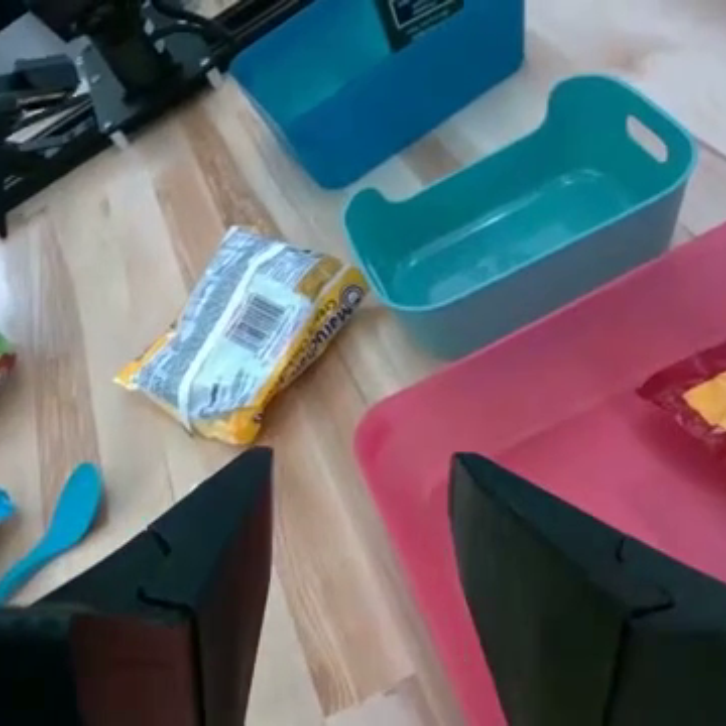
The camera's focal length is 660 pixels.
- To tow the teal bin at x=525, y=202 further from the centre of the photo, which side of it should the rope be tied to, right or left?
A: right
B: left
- A
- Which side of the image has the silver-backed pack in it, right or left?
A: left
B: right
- A
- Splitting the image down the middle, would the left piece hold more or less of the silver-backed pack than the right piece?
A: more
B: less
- A
